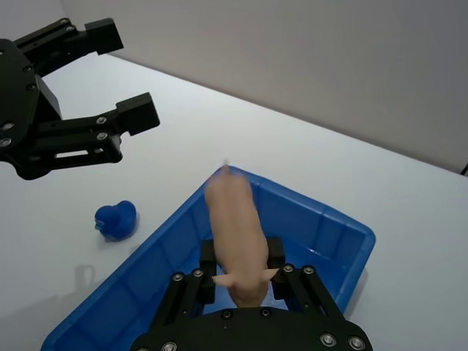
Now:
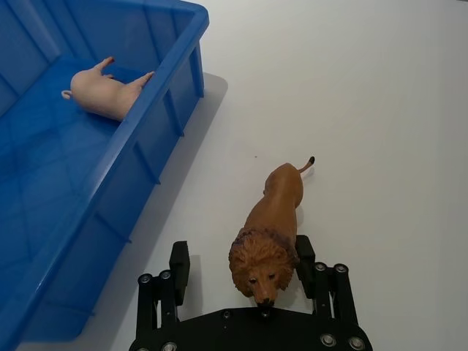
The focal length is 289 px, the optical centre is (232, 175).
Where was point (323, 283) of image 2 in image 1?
on the gripper
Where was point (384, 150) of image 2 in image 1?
out of view
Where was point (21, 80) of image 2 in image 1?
[205, 232]
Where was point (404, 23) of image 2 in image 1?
out of view
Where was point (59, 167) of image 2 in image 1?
hidden
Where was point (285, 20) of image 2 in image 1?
[422, 215]
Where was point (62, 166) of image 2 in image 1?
hidden
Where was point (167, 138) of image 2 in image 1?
hidden
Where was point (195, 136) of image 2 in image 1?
hidden
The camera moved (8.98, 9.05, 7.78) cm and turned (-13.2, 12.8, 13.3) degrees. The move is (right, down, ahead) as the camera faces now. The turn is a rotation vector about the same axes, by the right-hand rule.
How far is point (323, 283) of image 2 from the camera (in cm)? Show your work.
Match in image 1: it moves with the camera, so can't triangulate
Depth by eye ≈ 14.1 cm
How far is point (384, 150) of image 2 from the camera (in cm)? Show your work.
Match in image 1: out of view, so can't triangulate
Depth by eye ≈ 23.0 cm
